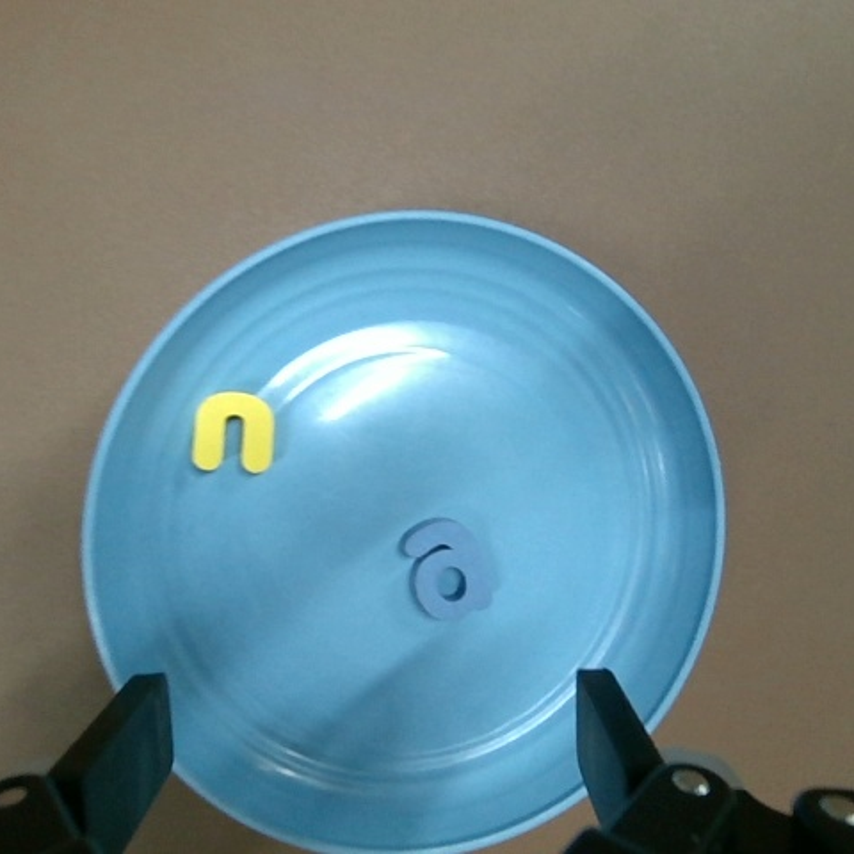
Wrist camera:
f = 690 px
Query: If the yellow letter were pushed farther away from the gripper in the camera view, which side of the gripper would it end up on, left or right?
(a) right
(b) left
Result: (b)
Query: Drag the yellow letter horizontally toward the nearest side edge of the frame. Which of its sides is at the back, left or right?
(a) left
(b) right
Result: (b)
